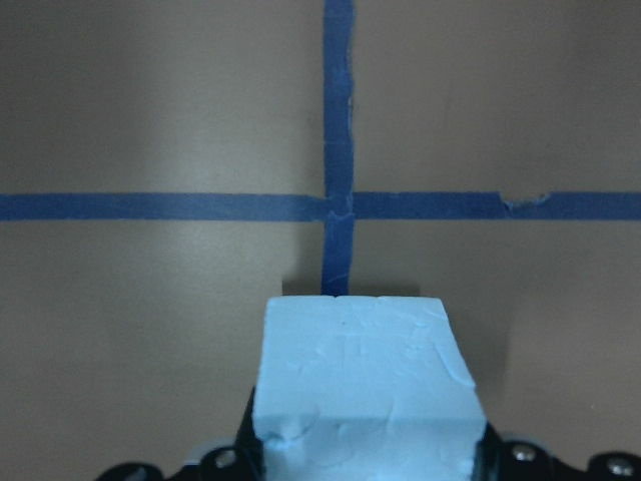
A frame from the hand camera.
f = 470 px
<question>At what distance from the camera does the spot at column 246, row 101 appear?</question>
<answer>15.1 centimeters.</answer>
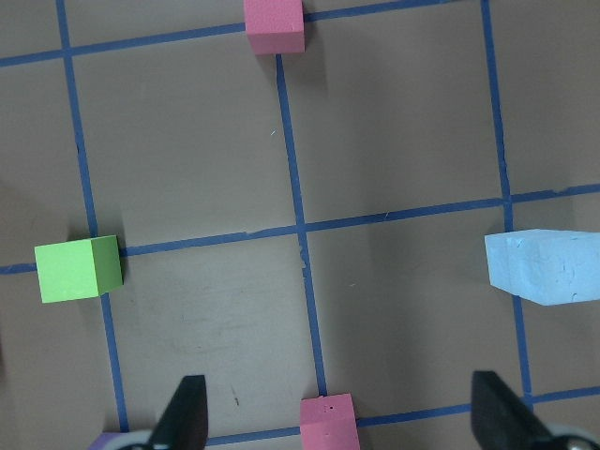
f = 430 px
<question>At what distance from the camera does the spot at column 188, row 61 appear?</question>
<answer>49.7 centimeters.</answer>
